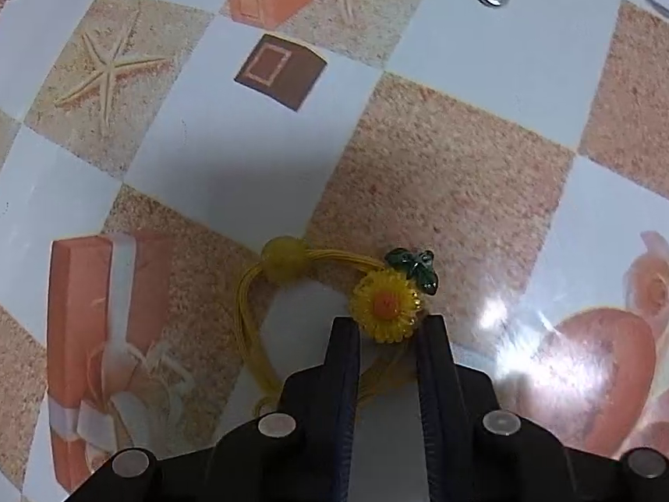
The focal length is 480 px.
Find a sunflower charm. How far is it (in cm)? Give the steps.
Location: (386, 305)
Edges: (366, 334), (408, 278)
Size in pixels = √((408 - 366)² + (334 - 278)²) = 70 px
Real size ≈ 1.8 cm
Depth = focal length · real size / size in pixels = 480 · 1.8 / 70 = 12.3 cm
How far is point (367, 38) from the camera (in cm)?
14.6
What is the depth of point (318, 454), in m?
0.074
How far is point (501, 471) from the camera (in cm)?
7.0
